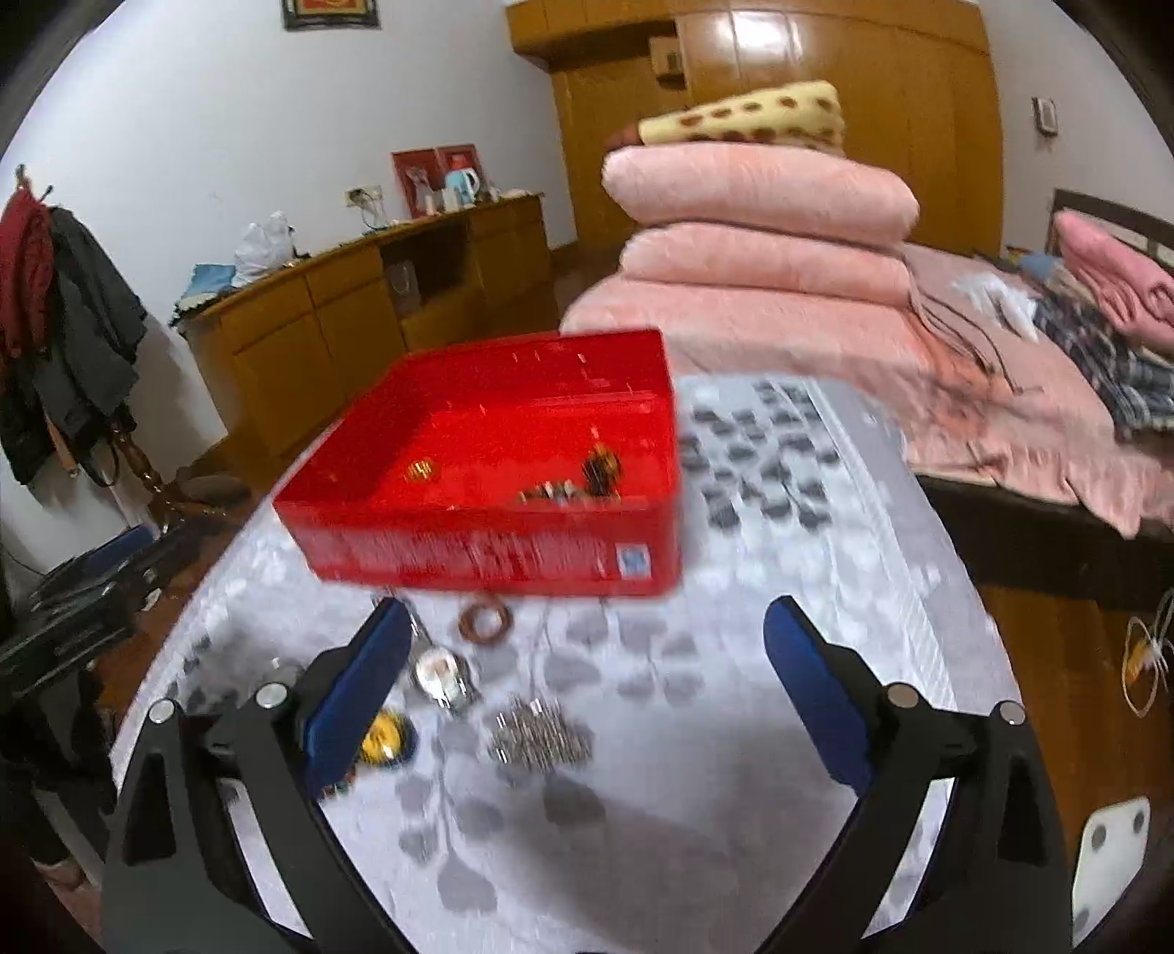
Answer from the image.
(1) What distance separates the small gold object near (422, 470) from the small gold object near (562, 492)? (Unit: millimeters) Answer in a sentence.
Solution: Between the small gold object near (422, 470) and the small gold object near (562, 492), the distance is 128 mm.
